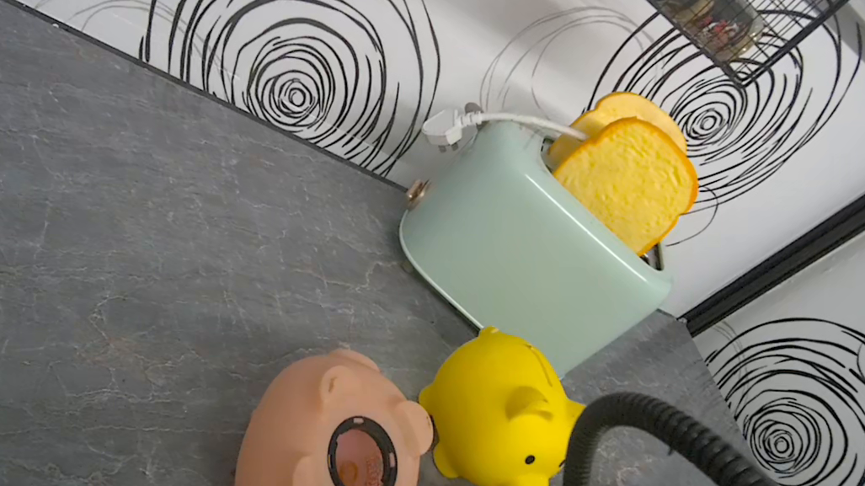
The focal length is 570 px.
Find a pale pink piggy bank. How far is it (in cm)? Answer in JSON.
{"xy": [339, 438], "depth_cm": 30.2}
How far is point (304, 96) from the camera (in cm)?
63.6
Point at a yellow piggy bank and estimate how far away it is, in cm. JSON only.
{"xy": [497, 403], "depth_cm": 41.2}
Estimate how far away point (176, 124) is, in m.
0.520
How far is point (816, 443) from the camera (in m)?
0.778
